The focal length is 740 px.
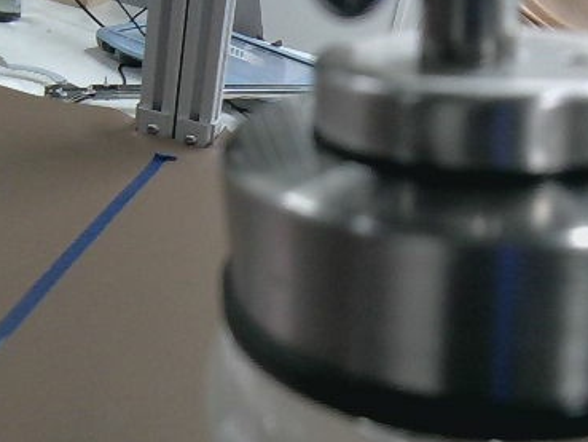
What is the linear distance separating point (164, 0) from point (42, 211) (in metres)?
0.19

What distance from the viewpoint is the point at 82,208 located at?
1.757 feet

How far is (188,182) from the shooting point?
597mm

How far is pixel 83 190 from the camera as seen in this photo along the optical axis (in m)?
0.56

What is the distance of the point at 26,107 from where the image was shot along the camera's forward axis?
2.171ft

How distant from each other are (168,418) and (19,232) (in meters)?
0.19

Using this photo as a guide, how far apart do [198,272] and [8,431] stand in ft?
0.55

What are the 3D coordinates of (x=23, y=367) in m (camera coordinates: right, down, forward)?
(-0.137, 0.075, 0.391)

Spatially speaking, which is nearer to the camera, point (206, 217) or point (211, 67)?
point (206, 217)

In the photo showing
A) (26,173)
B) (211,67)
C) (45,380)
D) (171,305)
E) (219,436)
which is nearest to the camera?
(219,436)

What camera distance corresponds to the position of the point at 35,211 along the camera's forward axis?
0.52 meters

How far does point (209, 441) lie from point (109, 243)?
18.4cm

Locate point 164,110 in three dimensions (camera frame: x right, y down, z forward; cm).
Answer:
(-10.5, -9.0, 63.3)

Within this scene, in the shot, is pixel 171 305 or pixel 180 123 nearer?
pixel 171 305

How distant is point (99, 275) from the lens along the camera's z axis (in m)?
0.47

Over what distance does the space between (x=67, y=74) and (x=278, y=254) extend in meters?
0.76

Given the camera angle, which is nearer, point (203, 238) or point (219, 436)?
point (219, 436)

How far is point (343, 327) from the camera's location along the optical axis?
1.042 feet

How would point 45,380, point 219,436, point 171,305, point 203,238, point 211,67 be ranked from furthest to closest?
point 211,67 → point 203,238 → point 171,305 → point 45,380 → point 219,436

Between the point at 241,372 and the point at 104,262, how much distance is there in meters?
0.15

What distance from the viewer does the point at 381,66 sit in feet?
1.32

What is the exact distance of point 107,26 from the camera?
112.0cm

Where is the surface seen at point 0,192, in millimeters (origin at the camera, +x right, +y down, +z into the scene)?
(-200, -19, 536)
